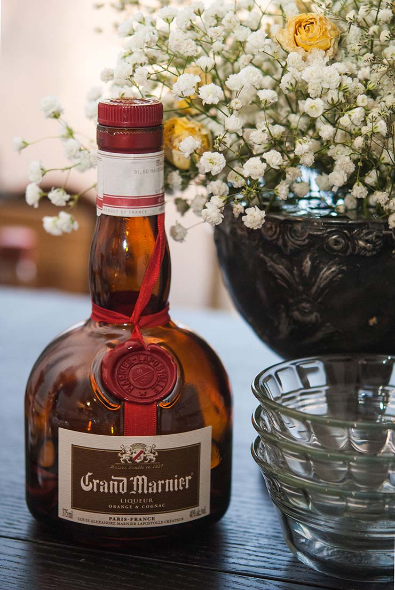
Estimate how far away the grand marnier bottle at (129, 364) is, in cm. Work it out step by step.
Opposite edges: (129, 98), (129, 541)
Actual span ~ 20.9 cm
Span in pixels = 541 - 98 = 443 px
Focal length ~ 1450 px
Distance = focal length * actual span / span in pixels = 1450 * 20.9 / 443 = 68.4 cm
